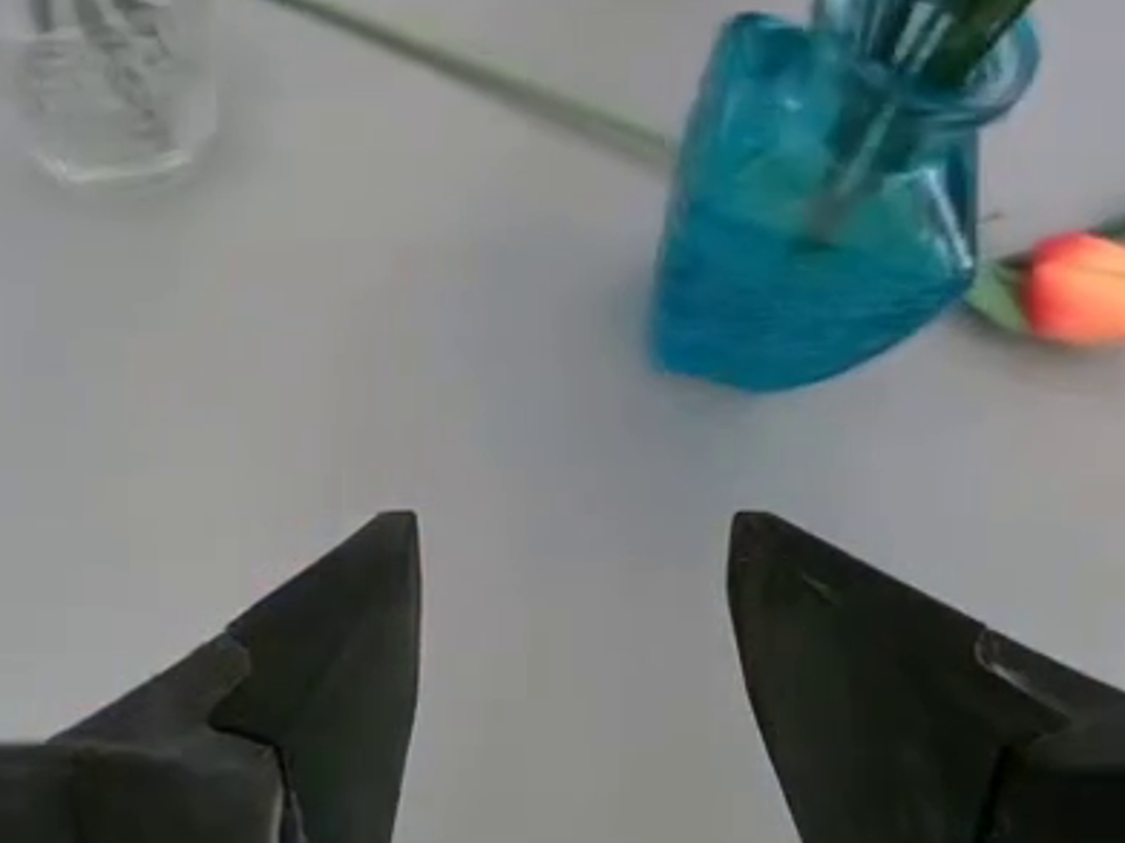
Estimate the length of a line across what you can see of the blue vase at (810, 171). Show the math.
Real span: about 6.5 cm
Edge pixels: (689, 135), (972, 220)
Apparent span = sqrt((972 - 689)^2 + (220 - 135)^2) = 295 px
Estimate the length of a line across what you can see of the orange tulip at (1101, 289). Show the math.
Real span: about 3.3 cm
Edge pixels: (1101, 240), (1101, 343)
Apparent span = 343 - 240 = 103 px
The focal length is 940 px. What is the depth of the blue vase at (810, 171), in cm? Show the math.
Depth = focal length * real span / apparent span = 940 * 6.5 / 295 = 20.7 cm
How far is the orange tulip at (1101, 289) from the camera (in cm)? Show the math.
Depth = focal length * real span / apparent span = 940 * 3.3 / 103 = 30.1 cm
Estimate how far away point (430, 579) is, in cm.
25.6
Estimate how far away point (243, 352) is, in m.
0.28
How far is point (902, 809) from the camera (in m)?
0.07
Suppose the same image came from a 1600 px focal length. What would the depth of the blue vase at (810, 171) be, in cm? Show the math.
Depth = focal length * real span / apparent span = 1600 * 6.5 / 295 = 35.3 cm
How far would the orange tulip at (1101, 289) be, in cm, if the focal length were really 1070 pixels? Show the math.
Depth = focal length * real span / apparent span = 1070 * 3.3 / 103 = 34.3 cm
